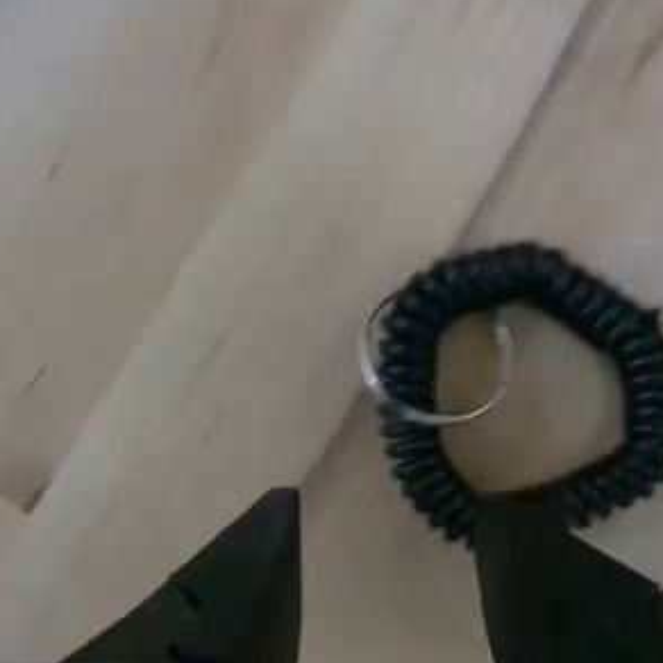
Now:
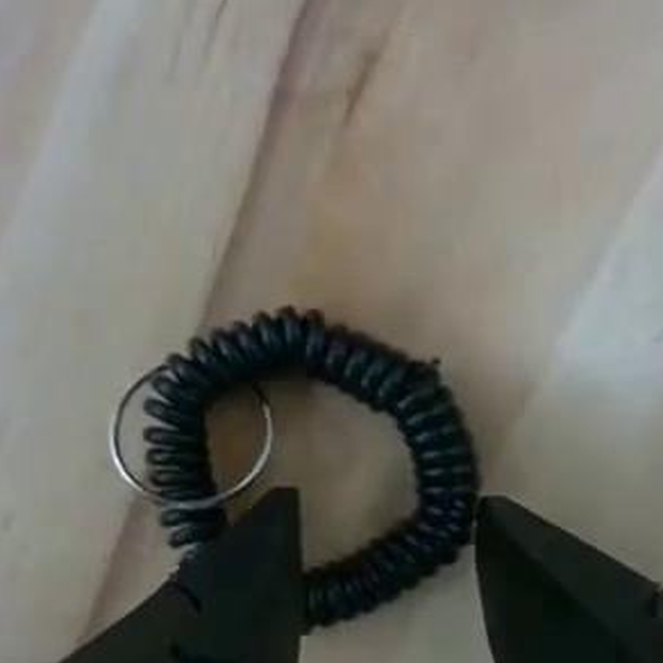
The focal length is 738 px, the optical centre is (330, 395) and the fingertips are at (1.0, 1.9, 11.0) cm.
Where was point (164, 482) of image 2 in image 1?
[396, 393]
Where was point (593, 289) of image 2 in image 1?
out of view
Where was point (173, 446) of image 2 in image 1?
[406, 362]
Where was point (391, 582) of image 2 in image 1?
[587, 509]
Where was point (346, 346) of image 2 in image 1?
[587, 286]
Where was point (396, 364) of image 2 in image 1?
[629, 309]
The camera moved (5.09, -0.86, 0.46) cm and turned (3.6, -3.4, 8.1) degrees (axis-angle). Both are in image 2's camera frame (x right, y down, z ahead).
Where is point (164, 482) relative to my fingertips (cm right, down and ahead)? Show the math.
Same point in image 1: (396, 393)
Lens distortion: small
Without the rotation = (396, 393) rotated by (-3.6, 3.4, -8.1) degrees = (443, 427)
Parallax in x = 443 - 164 = 279 px
Pixels from centre = 443 - 330 = 113 px
Depth = (focal length * move right - pixels from centre * move ahead) / parallax = (738 * 5.09 - 113 * 0.46) / 279 = (3756.42 - 51.98) / 279 = 3704.44 / 279 = 13.3 cm
Right of the camera = (x - centre x) * depth / focal length = (164 - 330) * 13.3 / 738 = -3.0 cm
Down from the camera = (y - centre y) * depth / focal length = (482 - 395) * 13.3 / 738 = 1.6 cm
From the fingertips = (right, down, depth) - fingertips = (-3.0, 1.6, 13.3) - (1.0, 1.9, 11.0) = (-4.0, -0.3, 2.3) cm
Between the fingers? no
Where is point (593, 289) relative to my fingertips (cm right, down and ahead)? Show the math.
Same point in image 1: out of view, so can't triangulate
Depth: about 12.6 cm
Right of the camera = (x - centre x) * depth / focal length = (593 - 330) * 12.6 / 738 = 4.5 cm
Down from the camera = (y - centre y) * depth / focal length = (289 - 395) * 12.6 / 738 = -1.8 cm
From the fingertips = (right, down, depth) - fingertips = (4.5, -1.8, 12.6) - (1.0, 1.9, 11.0) = (3.5, -3.7, 1.6) cm
Between the fingers? no
